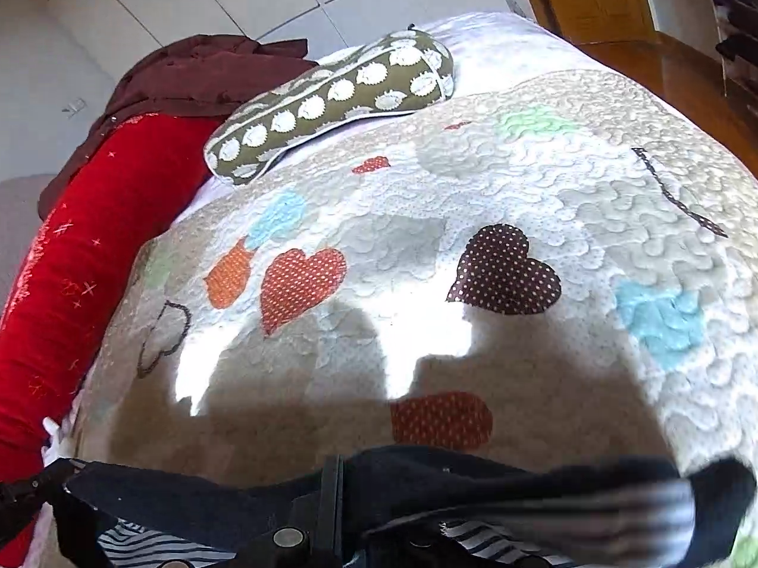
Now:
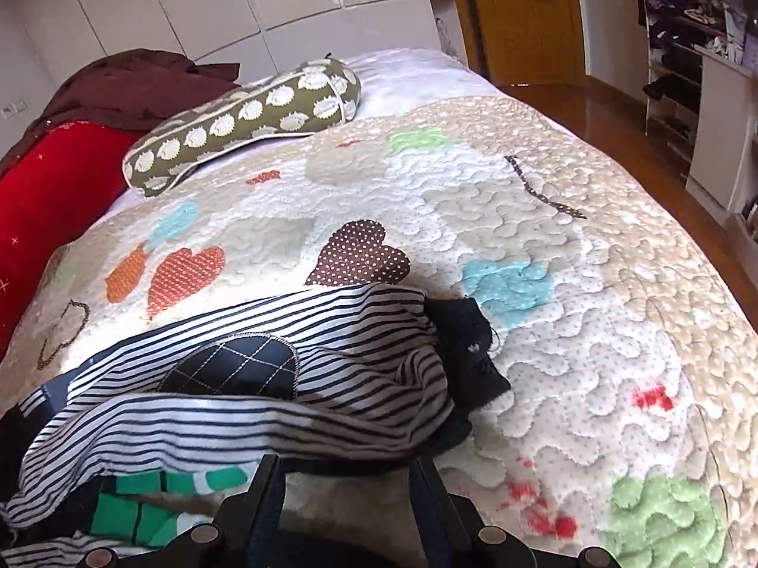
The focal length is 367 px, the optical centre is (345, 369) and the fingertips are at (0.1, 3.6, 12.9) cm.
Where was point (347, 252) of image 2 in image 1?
[490, 264]
